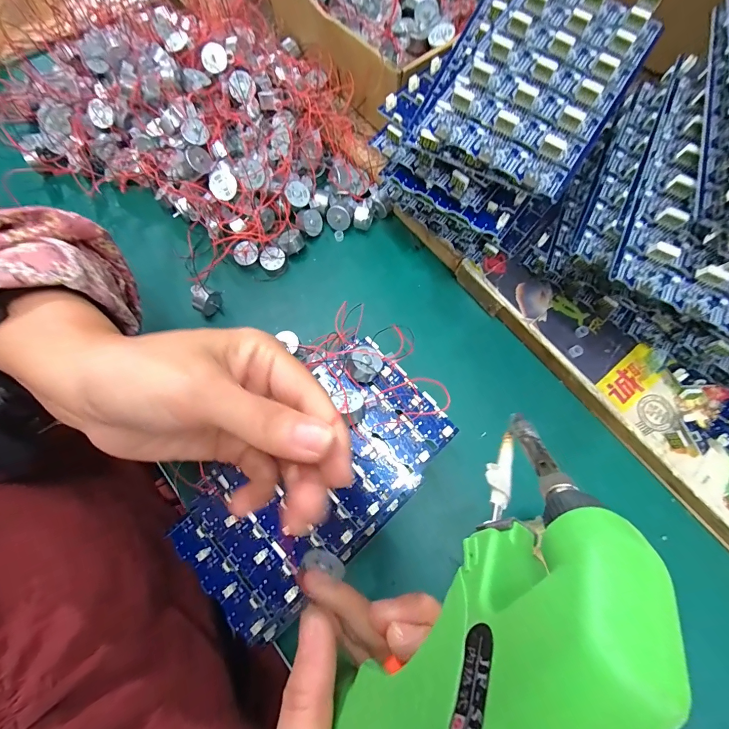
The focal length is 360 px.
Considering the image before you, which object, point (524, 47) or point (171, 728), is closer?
point (171, 728)

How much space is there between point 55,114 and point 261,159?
0.233 m

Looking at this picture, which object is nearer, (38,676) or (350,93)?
(38,676)

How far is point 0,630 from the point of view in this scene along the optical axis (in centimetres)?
16.1

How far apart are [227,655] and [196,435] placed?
16.4cm

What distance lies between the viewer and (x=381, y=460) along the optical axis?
0.823ft

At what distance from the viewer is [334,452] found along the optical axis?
0.139 meters

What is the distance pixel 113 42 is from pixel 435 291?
1.277 ft

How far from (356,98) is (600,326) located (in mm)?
306

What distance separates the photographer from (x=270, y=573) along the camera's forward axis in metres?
0.233

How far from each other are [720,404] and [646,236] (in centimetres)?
17.0

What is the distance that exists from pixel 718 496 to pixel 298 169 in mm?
437

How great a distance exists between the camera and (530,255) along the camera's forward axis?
0.310 metres

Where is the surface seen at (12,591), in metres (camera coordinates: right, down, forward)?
(-0.165, 0.106, 0.169)

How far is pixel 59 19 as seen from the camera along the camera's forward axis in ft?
1.111

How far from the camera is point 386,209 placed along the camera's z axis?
349 millimetres

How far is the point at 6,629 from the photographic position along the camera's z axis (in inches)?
6.39

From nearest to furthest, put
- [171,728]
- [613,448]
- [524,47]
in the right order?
[171,728] → [524,47] → [613,448]

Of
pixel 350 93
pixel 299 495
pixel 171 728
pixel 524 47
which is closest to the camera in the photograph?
pixel 299 495

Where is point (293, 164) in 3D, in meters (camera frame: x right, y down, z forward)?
(-0.066, -0.187, 0.337)

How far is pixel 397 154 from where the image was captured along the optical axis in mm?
265

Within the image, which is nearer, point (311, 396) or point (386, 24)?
point (311, 396)

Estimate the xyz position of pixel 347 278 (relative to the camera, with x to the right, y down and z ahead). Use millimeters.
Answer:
(-16, -82, 344)
